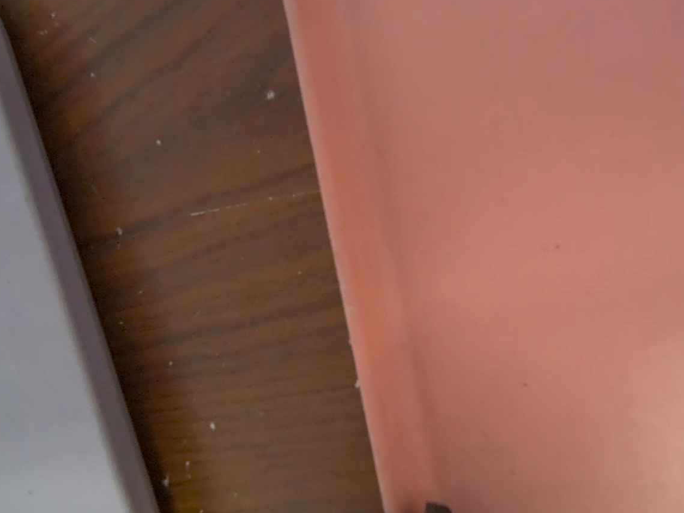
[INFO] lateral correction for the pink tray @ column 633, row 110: right
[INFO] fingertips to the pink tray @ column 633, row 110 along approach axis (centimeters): 2.1
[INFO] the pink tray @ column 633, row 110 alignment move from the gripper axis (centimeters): right: 4.9 / up: 8.0
